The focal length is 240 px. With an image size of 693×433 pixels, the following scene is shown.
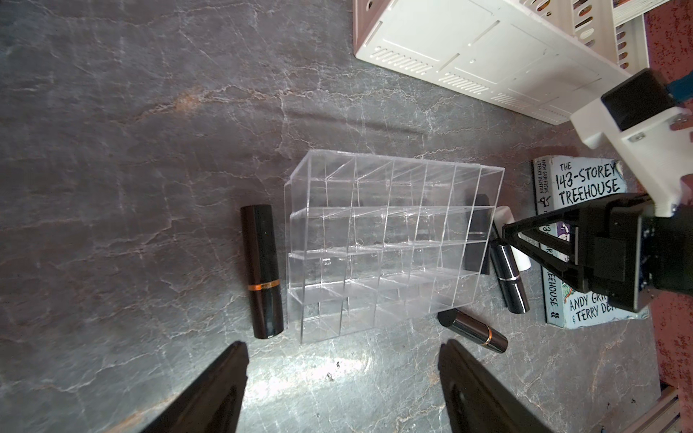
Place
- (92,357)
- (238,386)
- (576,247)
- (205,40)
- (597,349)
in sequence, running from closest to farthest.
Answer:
(238,386) < (92,357) < (205,40) < (576,247) < (597,349)

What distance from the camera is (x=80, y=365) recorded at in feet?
0.419

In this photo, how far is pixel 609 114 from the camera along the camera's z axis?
177mm

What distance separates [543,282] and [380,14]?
0.338 meters

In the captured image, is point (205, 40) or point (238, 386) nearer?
point (238, 386)

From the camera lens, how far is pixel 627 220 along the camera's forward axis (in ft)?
0.515

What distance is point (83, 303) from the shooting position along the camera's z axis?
130 millimetres

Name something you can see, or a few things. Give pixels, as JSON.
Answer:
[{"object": "clear organizer", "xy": [386, 240]}]

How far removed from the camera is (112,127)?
14.1cm

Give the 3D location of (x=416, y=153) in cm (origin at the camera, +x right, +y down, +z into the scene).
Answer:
(7.1, -5.6, 23.6)

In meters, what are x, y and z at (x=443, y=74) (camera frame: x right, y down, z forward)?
(0.097, -0.128, 0.237)

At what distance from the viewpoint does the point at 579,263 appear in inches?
7.33

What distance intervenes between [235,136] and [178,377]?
0.145m

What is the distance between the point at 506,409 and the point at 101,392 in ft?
0.621

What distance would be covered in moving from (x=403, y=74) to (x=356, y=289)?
19.4cm

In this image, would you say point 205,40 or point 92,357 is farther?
point 205,40

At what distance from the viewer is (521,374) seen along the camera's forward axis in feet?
0.904

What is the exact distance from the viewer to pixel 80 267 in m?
0.131
